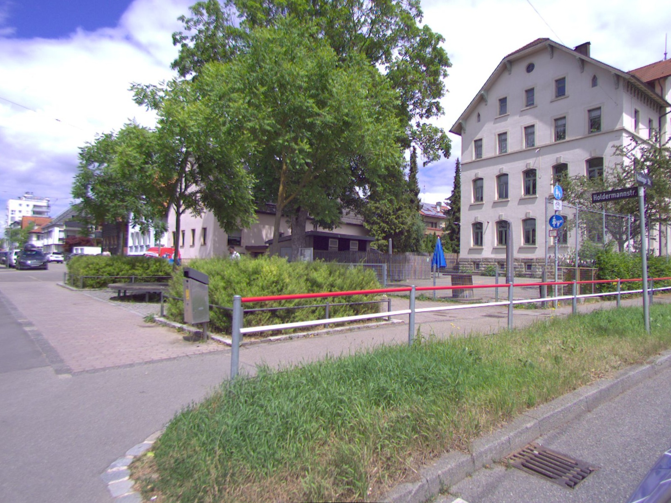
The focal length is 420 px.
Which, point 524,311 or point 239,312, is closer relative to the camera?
point 239,312

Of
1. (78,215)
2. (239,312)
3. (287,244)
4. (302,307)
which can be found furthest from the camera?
(287,244)

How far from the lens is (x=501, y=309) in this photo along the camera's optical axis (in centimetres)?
1211

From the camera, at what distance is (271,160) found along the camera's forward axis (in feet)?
29.6

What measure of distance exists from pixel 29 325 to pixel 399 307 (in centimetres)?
885

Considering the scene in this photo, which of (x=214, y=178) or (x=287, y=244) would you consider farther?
(x=287, y=244)

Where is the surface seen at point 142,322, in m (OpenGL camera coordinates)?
(-4.00, -1.41, -8.76)

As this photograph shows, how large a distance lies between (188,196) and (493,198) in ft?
93.9

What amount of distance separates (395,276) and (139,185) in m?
16.5

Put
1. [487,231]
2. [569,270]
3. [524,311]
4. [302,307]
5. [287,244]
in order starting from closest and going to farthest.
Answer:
[302,307], [524,311], [569,270], [287,244], [487,231]

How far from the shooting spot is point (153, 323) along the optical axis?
8.68 meters

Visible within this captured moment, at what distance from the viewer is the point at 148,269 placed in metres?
17.2

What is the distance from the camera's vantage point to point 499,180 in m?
34.7

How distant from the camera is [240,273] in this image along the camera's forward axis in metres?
7.24

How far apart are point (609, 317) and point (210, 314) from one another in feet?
23.9

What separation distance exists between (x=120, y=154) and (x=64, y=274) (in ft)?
33.9

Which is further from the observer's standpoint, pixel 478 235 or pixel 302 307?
pixel 478 235

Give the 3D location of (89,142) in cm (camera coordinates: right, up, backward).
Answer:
(-772, 329, -1319)

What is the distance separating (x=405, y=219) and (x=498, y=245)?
322 inches

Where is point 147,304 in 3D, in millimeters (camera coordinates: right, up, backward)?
(-5120, -1399, -11504)

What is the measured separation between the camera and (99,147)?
13435 millimetres

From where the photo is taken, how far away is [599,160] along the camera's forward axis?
31072 mm

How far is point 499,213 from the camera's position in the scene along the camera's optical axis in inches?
1353
